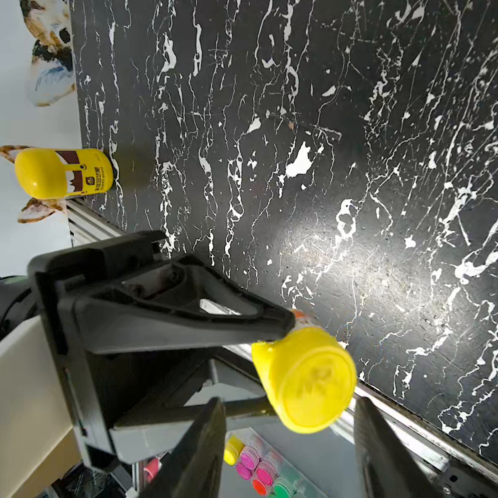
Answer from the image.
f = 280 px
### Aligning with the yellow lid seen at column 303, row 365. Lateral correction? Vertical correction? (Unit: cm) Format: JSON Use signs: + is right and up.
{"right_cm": 0.4, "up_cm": 1.3}

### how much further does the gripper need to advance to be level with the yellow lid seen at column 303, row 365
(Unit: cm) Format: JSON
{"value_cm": 0.7}

